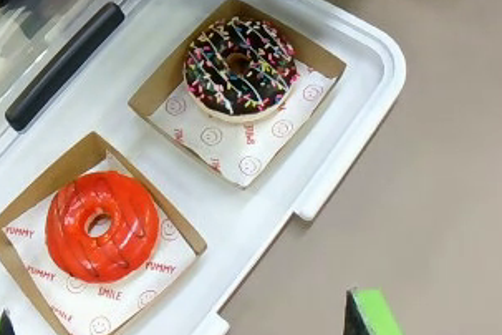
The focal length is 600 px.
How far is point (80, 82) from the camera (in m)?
0.560
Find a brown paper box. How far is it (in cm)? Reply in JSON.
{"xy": [91, 150], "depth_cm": 49.9}
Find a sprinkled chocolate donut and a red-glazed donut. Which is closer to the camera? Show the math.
Sprinkled chocolate donut: pixel (239, 67), depth ≈ 49.7 cm
Red-glazed donut: pixel (91, 257), depth ≈ 45.0 cm
Comparison: 45.0 < 49.7
Closer to the camera: red-glazed donut
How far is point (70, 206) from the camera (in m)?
0.469
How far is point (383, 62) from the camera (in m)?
0.493
